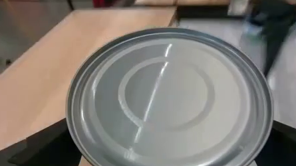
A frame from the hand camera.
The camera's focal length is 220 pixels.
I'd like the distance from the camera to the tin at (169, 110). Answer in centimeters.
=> 8.8 centimeters.
